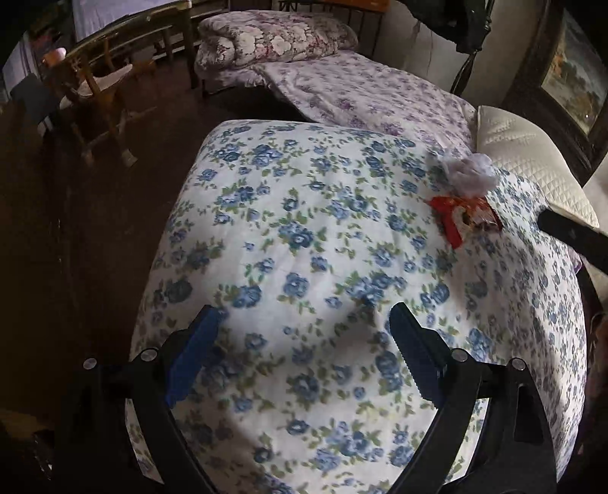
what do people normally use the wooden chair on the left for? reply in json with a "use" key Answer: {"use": "sitting on"}
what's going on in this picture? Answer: a gripper is reaching over a surface covered in flowery fabric with a red packet and a crumpled whitish thing on it, in a room with a bed and wooden furniture behind.
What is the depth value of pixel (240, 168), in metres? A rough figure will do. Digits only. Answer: 0.17
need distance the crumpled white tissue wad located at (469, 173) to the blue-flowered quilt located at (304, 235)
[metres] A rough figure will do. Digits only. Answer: 0.15
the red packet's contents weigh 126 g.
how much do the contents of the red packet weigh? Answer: 126 g
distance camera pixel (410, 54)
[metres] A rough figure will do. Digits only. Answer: 0.95
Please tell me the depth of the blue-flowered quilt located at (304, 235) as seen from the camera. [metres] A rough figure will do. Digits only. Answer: 0.15
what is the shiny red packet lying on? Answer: the blue-flowered fabric
